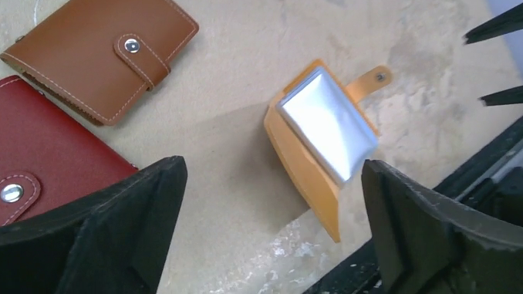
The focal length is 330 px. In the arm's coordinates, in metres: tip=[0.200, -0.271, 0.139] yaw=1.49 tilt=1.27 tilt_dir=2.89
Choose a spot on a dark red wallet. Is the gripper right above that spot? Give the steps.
Dark red wallet: pixel (34, 160)
Spot straight below the gripper: (195, 197)
Gap right in the picture ≈ -0.100 m
Gap up in the picture ≈ 0.010 m
Picture right, in the arm's axes = (cos(yaw), sin(yaw)) = (cos(1.49), sin(1.49)) = (0.081, 0.997)
Picture up, in the arm's axes = (-sin(yaw), cos(yaw)) = (-0.997, 0.081)
Move = gap right × picture right + gap up × picture up = -0.100 × (0.081, 0.997) + 0.010 × (-0.997, 0.081) = (-0.018, -0.099) m
Goal = tip + move = (0.200, -0.271) + (-0.018, -0.099) = (0.182, -0.370) m
Distance to move = √((-0.018)² + (-0.099)²) = 0.101 m
Lined up (within 0.02 m)? 0.101 ≥ 0.02, so no
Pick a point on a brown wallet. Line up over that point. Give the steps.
Brown wallet: pixel (96, 54)
Spot straight below the gripper: (195, 197)
Gap right in the picture ≈ -0.083 m
Gap up in the picture ≈ 0.084 m
Picture right, in the arm's axes = (cos(yaw), sin(yaw)) = (cos(1.49), sin(1.49)) = (0.081, 0.997)
Picture up, in the arm's axes = (-sin(yaw), cos(yaw)) = (-0.997, 0.081)
Move = gap right × picture right + gap up × picture up = -0.083 × (0.081, 0.997) + 0.084 × (-0.997, 0.081) = (-0.090, -0.076) m
Goal = tip + move = (0.200, -0.271) + (-0.090, -0.076) = (0.110, -0.347) m
Distance to move = √((-0.090)² + (-0.076)²) = 0.118 m
Lined up already (within 0.02 m)? 0.118 ≥ 0.02, so no
